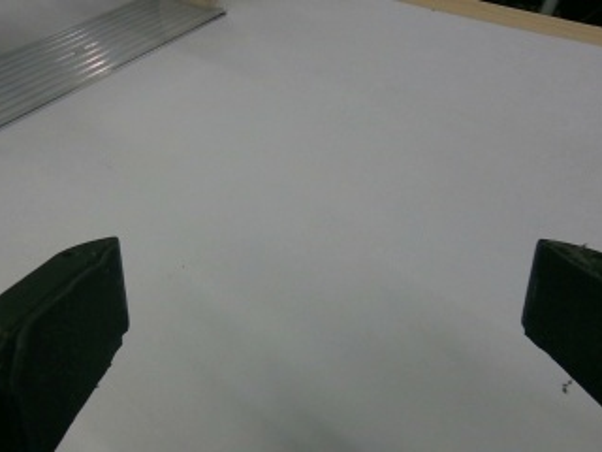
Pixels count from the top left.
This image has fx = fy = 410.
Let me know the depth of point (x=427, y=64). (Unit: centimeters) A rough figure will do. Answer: Approximately 30 cm.
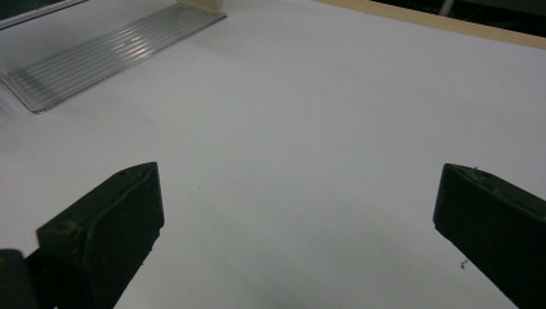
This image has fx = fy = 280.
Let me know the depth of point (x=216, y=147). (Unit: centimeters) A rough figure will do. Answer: Approximately 21 cm.
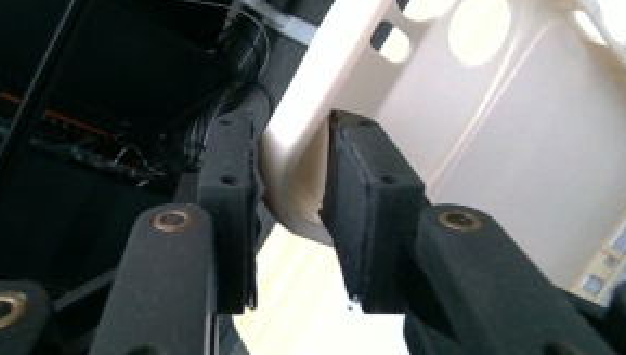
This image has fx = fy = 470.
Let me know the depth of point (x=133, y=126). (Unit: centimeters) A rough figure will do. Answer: Approximately 164 cm.
